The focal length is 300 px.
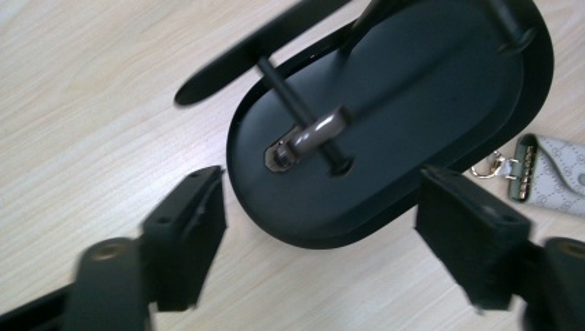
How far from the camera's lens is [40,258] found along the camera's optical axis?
0.25 m

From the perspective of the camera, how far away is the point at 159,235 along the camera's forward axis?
6.5 cm

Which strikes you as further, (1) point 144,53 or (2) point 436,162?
(2) point 436,162

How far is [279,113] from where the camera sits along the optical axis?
25.8 centimetres

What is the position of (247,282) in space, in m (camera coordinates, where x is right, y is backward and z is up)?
(-0.039, -0.261, -0.102)

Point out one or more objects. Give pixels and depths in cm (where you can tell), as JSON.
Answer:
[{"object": "bar", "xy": [255, 53], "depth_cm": 8.3}, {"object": "small grey-brown metal clasp", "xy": [313, 135]}]

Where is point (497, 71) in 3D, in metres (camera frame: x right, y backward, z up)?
(0.189, -0.275, 0.088)

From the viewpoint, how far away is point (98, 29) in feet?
0.81

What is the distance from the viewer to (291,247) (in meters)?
0.26

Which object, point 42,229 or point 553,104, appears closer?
point 42,229

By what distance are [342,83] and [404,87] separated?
0.06 m

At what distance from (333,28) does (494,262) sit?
245 millimetres

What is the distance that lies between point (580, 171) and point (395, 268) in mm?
178

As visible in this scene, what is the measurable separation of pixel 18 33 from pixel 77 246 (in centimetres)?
17.9

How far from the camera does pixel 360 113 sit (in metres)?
0.27

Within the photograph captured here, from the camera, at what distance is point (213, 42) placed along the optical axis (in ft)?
0.84

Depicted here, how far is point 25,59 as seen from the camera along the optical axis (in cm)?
24.2

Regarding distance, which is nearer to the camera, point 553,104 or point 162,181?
point 162,181
